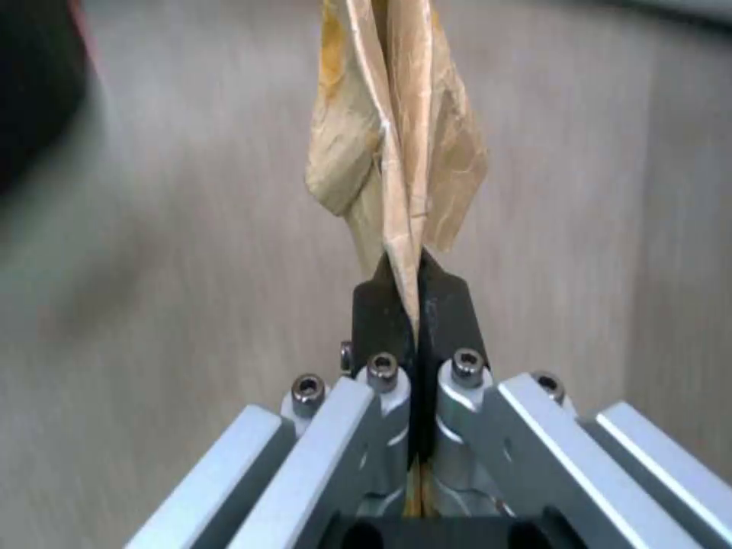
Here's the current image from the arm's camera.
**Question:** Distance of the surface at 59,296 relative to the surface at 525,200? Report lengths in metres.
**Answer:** 0.619 metres.

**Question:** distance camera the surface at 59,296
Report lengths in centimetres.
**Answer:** 44.1 centimetres.

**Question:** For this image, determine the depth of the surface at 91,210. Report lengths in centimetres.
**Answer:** 51.8 centimetres.

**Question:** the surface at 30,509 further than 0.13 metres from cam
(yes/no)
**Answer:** Yes.

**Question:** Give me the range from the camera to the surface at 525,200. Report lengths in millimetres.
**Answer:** 547 millimetres.

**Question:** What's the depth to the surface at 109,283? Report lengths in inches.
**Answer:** 17.9 inches.

